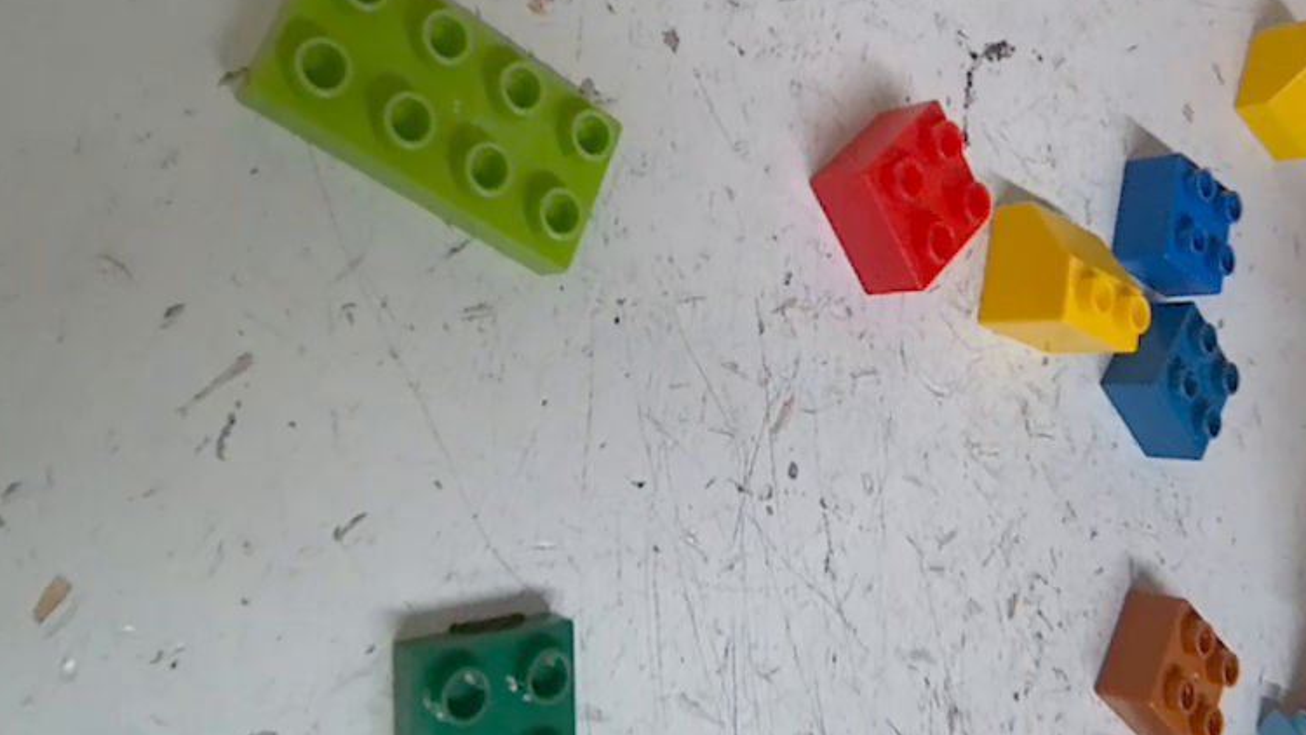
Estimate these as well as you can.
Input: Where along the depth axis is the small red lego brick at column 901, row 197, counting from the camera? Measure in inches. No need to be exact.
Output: Close to 10 inches.
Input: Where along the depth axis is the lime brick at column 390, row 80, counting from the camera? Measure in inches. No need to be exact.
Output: Close to 8 inches.
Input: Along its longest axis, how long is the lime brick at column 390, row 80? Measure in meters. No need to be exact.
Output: Best guess, 0.06 meters.
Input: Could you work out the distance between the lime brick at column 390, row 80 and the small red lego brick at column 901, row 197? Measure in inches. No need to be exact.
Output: Around 5 inches.
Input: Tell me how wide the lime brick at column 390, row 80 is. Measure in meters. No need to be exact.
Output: I'd estimate 0.03 meters.
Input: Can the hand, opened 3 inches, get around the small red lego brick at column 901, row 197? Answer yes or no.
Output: Yes
